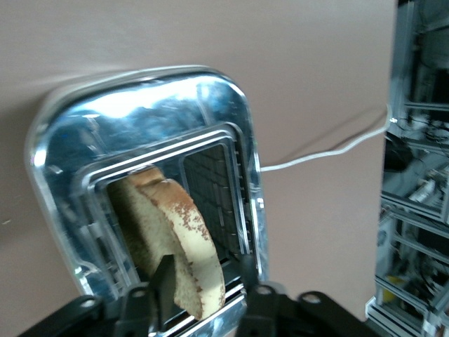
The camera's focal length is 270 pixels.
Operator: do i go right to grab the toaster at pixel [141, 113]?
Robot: no
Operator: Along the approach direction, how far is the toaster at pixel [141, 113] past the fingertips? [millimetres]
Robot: ~8 millimetres
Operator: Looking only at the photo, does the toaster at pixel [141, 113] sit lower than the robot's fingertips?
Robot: no
